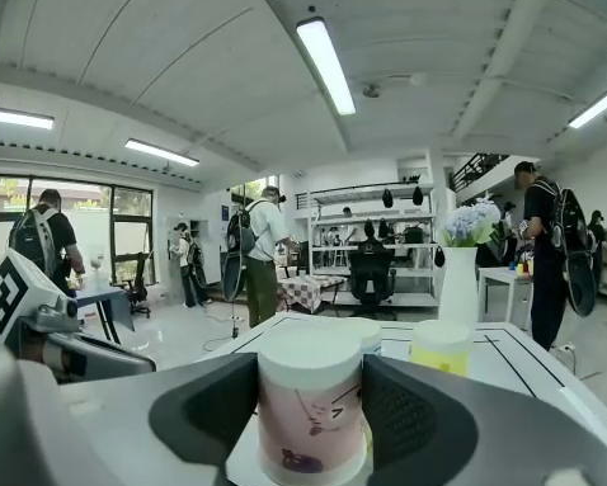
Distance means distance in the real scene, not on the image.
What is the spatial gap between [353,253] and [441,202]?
1805mm

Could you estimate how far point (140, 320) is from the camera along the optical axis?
254.1cm

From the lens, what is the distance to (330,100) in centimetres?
207.0

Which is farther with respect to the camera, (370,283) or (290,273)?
(290,273)

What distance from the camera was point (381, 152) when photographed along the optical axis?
3.15 m

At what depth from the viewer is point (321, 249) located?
297.8 centimetres

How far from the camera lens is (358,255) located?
2213 mm

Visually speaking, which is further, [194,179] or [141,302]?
[194,179]

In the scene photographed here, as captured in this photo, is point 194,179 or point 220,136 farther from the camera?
point 194,179

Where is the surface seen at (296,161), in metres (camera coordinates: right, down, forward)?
(-0.148, -1.652, 3.787)

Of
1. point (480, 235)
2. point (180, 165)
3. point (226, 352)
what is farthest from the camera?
point (180, 165)

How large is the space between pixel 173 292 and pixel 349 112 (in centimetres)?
465.0

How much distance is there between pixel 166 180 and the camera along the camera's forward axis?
152.05 inches

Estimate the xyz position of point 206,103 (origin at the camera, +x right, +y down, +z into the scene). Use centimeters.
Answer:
(-121.0, -175.8, 200.9)

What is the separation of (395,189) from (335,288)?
5.494ft

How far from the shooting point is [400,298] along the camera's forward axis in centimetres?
264.9

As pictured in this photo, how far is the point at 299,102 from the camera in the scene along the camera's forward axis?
2.17m

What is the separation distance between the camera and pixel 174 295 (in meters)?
3.78

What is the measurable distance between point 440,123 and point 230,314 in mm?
4663

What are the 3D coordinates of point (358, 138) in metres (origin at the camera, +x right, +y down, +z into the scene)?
(0.952, -1.850, 3.131)

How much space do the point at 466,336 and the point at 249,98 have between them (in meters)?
2.80

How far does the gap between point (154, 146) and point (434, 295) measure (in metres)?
4.67

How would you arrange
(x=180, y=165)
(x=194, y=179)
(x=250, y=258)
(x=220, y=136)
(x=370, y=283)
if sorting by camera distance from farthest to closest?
(x=194, y=179) > (x=180, y=165) > (x=220, y=136) > (x=370, y=283) > (x=250, y=258)
